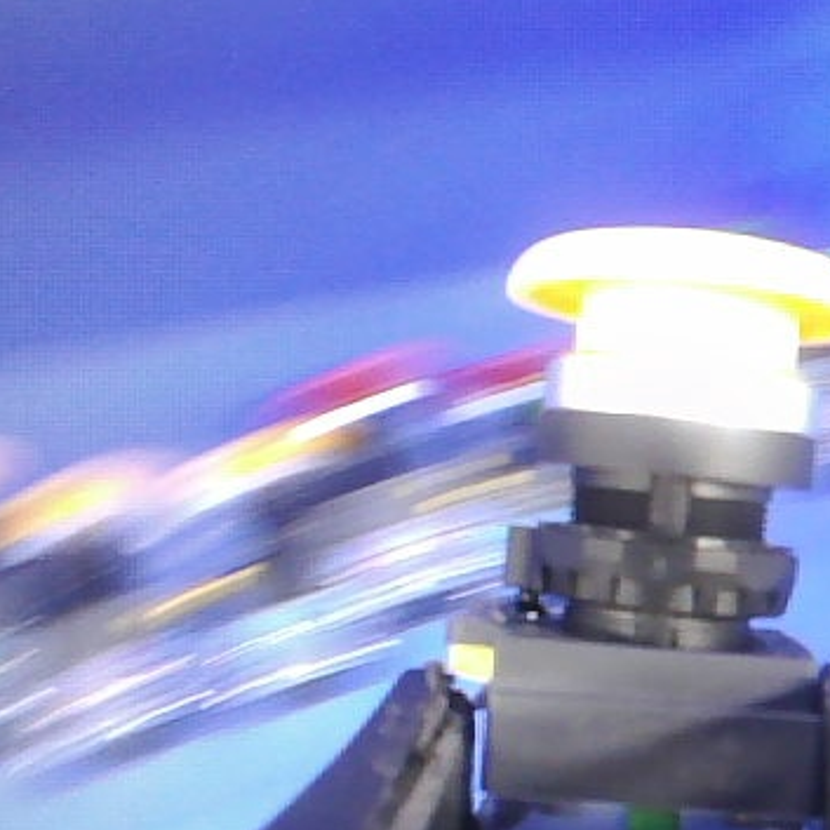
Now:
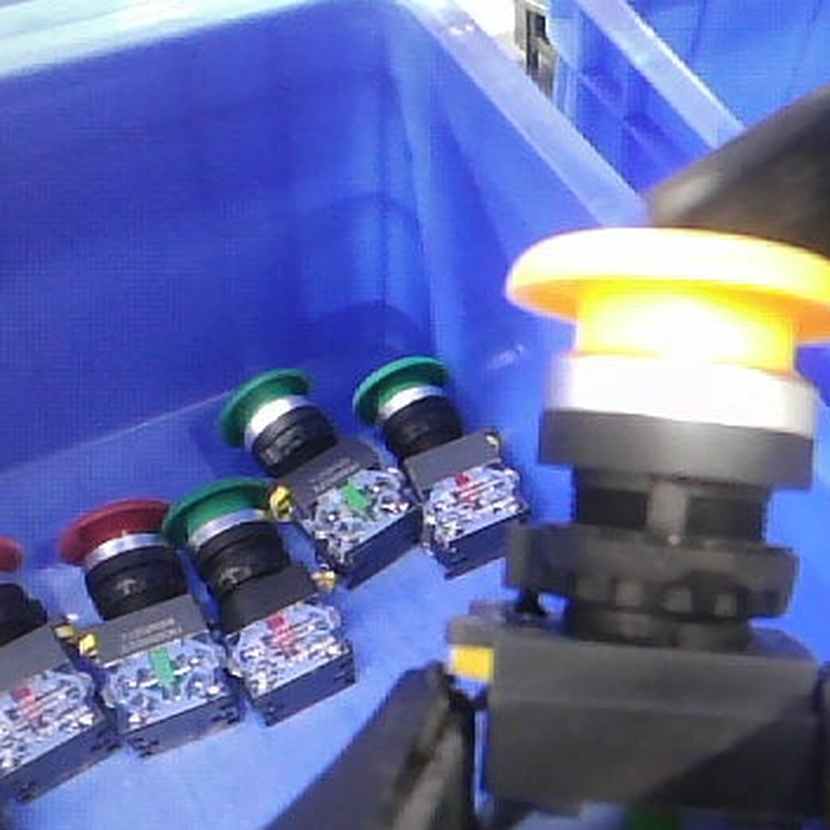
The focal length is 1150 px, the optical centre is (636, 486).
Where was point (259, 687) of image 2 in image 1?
hidden
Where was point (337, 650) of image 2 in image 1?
hidden
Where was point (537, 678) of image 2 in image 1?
moved
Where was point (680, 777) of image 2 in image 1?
moved
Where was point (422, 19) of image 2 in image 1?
out of view
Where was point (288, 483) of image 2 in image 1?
hidden
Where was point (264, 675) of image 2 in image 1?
hidden
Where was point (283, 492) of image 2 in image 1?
hidden
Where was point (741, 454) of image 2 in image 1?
moved
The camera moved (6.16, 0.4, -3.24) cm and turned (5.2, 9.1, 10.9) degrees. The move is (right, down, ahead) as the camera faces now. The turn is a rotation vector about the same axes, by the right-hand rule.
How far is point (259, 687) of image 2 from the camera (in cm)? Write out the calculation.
Match in image 1: hidden, so can't triangulate
Depth by eye ~ 36.4 cm
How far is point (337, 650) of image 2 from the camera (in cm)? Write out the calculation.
Match in image 1: hidden, so can't triangulate
Depth by eye ~ 37.4 cm
